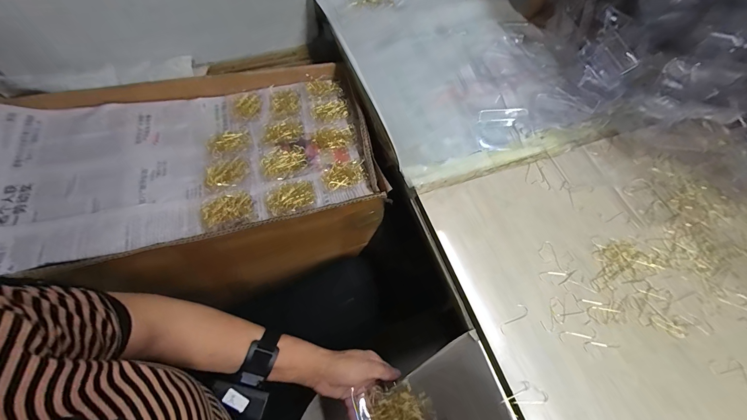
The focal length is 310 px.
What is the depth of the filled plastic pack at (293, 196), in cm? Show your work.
Opposite edges: (265, 203), (315, 191)
True size ~ 7.4 cm
Size in pixels = sqrt((315 - 265)**2 + (203 - 191)**2) = 51 px
Depth = focal length * true size / size in pixels = 310 * 7.4 / 51 = 45.0 cm
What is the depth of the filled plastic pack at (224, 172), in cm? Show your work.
Opposite edges: (204, 178), (249, 170)
True size ~ 6.9 cm
Size in pixels = sqrt((249 - 204)**2 + (178 - 170)**2) = 46 px
Depth = focal length * true size / size in pixels = 310 * 6.9 / 46 = 46.5 cm
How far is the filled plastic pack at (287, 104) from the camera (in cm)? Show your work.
Opposite edges: (270, 102), (300, 102)
True size ~ 5.4 cm
Size in pixels = 300 - 270 = 30 px
Depth = focal length * true size / size in pixels = 310 * 5.4 / 30 = 55.8 cm
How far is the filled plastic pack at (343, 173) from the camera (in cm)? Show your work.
Opposite edges: (321, 179), (364, 170)
True size ~ 6.7 cm
Size in pixels = sqrt((364 - 321)**2 + (179 - 170)**2) = 44 px
Depth = focal length * true size / size in pixels = 310 * 6.7 / 44 = 47.2 cm
